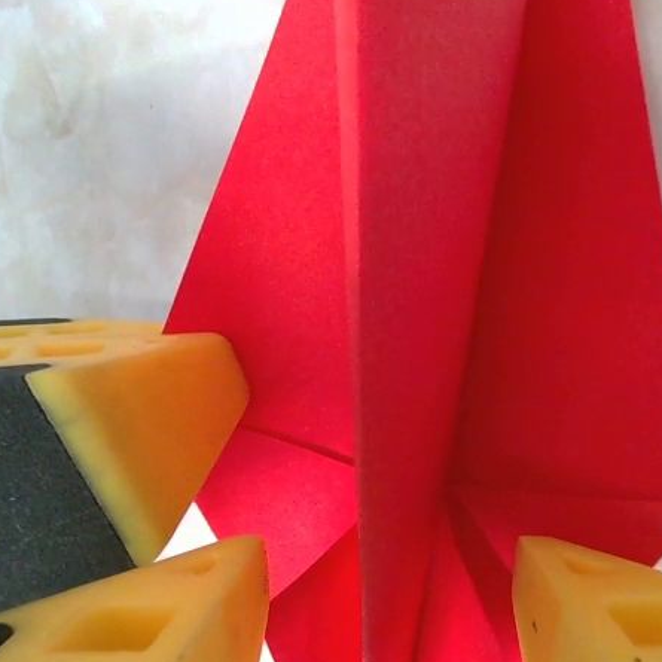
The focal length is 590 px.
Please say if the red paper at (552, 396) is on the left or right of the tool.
right
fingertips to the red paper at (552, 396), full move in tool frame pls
right by 27 mm, up by 21 mm, forward by 16 mm
